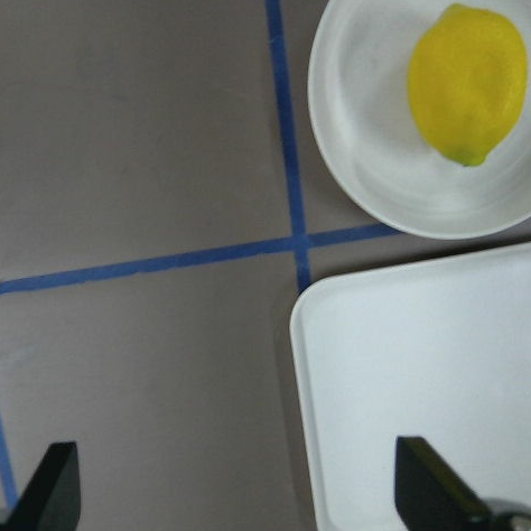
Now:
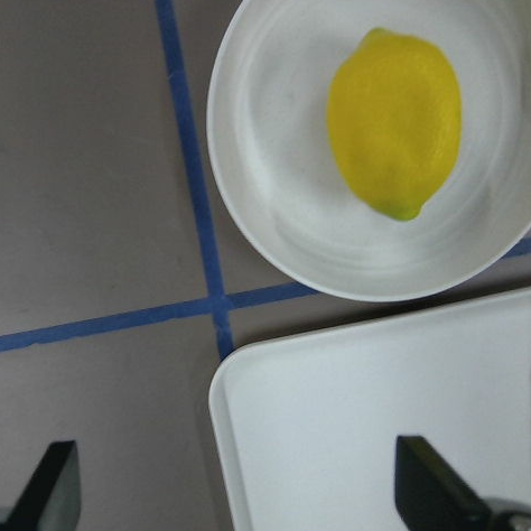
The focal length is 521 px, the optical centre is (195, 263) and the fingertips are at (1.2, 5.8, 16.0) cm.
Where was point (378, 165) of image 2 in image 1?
[458, 113]
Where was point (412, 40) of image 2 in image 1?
[489, 12]
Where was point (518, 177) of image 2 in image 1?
out of view
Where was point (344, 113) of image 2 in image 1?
[429, 71]
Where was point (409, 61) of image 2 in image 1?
[488, 27]
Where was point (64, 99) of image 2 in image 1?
[178, 56]
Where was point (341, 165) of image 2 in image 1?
[419, 118]
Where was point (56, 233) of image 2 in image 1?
[163, 174]
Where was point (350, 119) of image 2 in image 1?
[434, 76]
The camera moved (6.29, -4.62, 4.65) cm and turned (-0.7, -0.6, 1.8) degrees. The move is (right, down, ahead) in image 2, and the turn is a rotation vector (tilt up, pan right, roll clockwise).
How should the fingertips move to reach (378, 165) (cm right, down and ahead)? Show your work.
Same point in image 1: (458, 113)
Lens distortion: small
With the camera's turn undone = (458, 113) rotated by (0.7, 0.6, -1.8) degrees = (461, 97)
Shift in x = 461 - 378 = 83 px
Pixels from centre = 461 - 195 = 266 px
Depth = (focal length * move right - pixels from centre * move ahead) / shift = (521 * 6.29 - 266 * 4.65) / 83 = (3277.09 - 1236.9) / 83 = 2040.19 / 83 = 24.6 cm
Right of the camera = (x - centre x) * depth / focal length = (378 - 195) * 24.6 / 521 = 8.6 cm
Down from the camera = (y - centre y) * depth / focal length = (165 - 263) * 24.6 / 521 = -4.6 cm
From the fingertips = (right, down, depth) - fingertips = (8.6, -4.6, 24.6) - (1.2, 5.8, 16.0) = (7.4, -10.4, 8.6) cm
Is that point where the fingertips would close? no
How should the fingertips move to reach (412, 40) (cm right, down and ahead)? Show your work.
Same point in image 1: (489, 12)
Lens distortion: small
With the camera's turn undone = (489, 12) rotated by (0.7, 0.6, -1.8) degrees = (490, -7)
Shift in x = 490 - 412 = 78 px
Pixels from centre = 490 - 195 = 295 px
Depth = (focal length * move right - pixels from centre * move ahead) / shift = (521 * 6.29 - 295 * 4.65) / 78 = (3277.09 - 1371.75) / 78 = 1905.34 / 78 = 24.4 cm
Right of the camera = (x - centre x) * depth / focal length = (412 - 195) * 24.4 / 521 = 10.2 cm
Down from the camera = (y - centre y) * depth / focal length = (40 - 263) * 24.4 / 521 = -10.4 cm
From the fingertips = (right, down, depth) - fingertips = (10.2, -10.4, 24.4) - (1.2, 5.8, 16.0) = (9.0, -16.2, 8.4) cm
Is that point where the fingertips would close? no
